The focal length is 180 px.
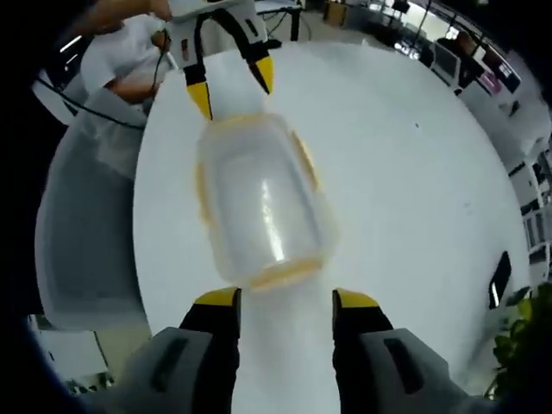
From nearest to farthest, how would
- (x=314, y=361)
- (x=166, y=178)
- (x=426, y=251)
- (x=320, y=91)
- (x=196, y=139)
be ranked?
(x=314, y=361)
(x=426, y=251)
(x=166, y=178)
(x=196, y=139)
(x=320, y=91)

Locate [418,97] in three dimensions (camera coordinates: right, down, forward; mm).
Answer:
(398, -331, 345)

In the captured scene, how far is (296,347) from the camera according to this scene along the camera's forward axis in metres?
0.170

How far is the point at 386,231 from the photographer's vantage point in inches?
8.54

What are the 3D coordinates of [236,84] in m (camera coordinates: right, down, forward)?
(-0.102, -0.275, 0.324)

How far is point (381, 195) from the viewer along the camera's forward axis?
234 millimetres

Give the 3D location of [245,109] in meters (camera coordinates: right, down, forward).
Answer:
(-0.068, -0.181, 0.291)

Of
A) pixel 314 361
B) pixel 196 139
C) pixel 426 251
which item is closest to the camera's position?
pixel 314 361

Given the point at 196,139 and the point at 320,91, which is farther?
the point at 320,91

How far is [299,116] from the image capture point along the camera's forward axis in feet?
0.932

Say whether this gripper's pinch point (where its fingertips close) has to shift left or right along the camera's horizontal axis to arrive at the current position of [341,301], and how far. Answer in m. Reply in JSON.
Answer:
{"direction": "right", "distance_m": 0.021}

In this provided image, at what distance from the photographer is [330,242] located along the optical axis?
0.700 ft

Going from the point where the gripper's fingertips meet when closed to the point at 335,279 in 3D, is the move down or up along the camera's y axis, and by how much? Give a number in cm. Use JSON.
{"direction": "down", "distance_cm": 2.6}

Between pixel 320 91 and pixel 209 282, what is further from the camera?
pixel 320 91

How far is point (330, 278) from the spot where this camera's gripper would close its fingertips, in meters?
0.088

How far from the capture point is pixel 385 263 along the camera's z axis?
0.665ft

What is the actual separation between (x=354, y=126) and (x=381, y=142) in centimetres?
5.5

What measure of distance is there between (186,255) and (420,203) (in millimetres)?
350

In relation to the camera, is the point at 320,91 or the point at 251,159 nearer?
the point at 251,159

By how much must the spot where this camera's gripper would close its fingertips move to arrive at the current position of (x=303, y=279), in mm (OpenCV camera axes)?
(12, 25, 71)

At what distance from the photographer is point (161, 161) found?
0.258m

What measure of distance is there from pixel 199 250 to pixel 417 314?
0.314 m

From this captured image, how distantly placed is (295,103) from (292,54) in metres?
0.270

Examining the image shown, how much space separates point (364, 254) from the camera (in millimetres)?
208

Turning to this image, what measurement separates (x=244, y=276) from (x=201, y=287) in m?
0.059

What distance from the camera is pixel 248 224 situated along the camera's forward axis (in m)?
0.221

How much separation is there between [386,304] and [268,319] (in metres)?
0.150
